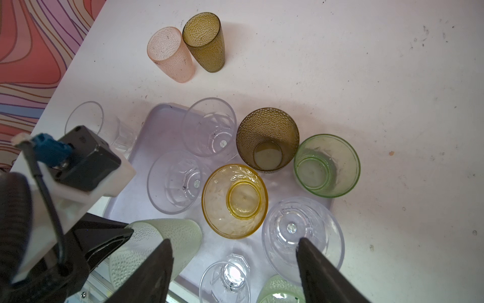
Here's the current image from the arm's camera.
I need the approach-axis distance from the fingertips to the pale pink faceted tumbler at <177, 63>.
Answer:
11.8 inches.
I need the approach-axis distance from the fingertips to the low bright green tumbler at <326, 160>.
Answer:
6.6 inches.
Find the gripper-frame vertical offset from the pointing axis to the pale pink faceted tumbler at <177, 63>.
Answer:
3.2 inches up.
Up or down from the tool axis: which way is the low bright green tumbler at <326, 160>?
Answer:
Down.
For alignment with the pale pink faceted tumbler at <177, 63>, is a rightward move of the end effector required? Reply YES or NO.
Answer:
NO.
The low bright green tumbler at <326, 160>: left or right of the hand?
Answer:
Right.
